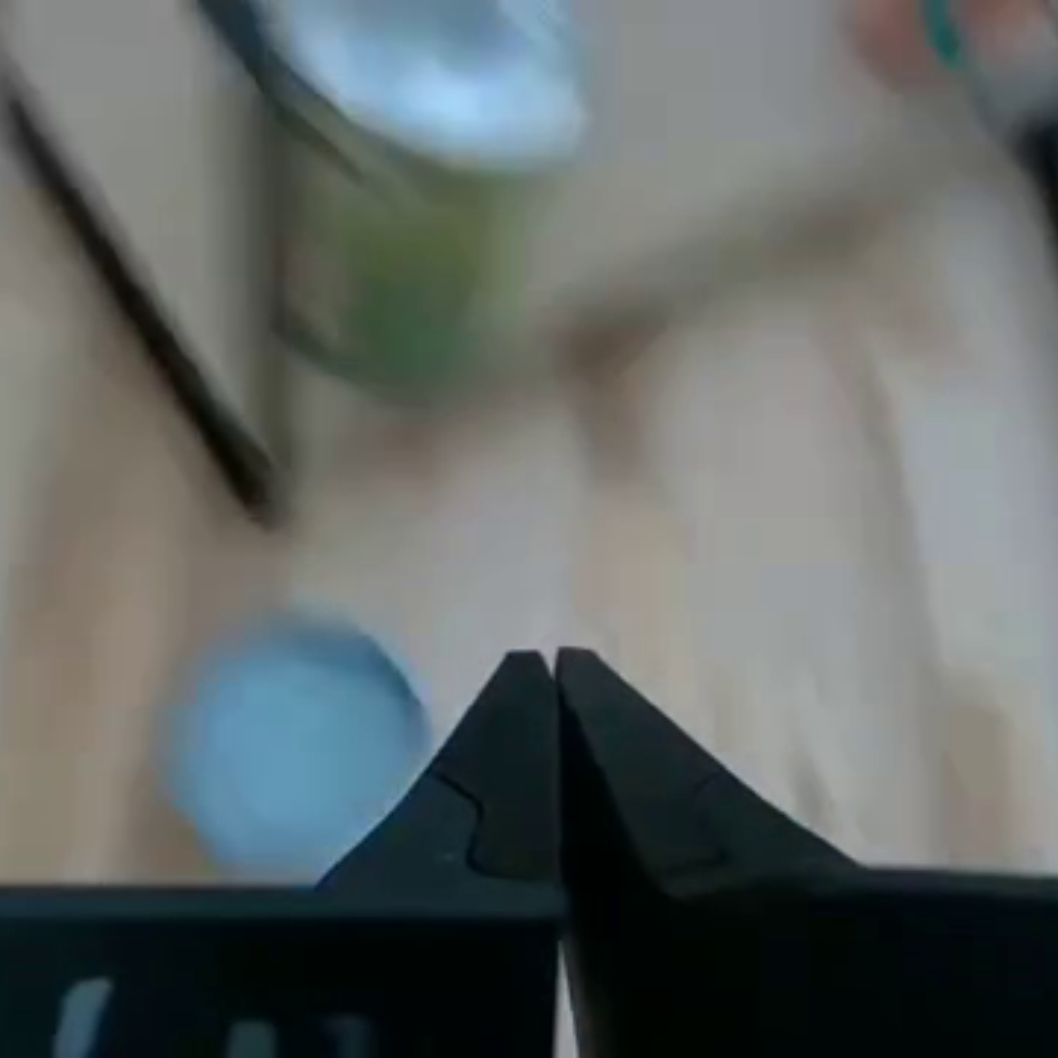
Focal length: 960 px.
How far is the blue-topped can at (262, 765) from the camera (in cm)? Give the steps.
True size ≈ 6.1 cm
Edge pixels: (197, 831), (380, 648)
Size in the image = √((380 − 197)² + (831 − 648)²) = 259 px
Distance from the camera = focal length × true size / size in the image = 960 × 6.1 / 259 = 22.6 cm
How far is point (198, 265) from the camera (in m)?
0.286
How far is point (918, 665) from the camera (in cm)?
32.3
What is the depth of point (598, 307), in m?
0.361
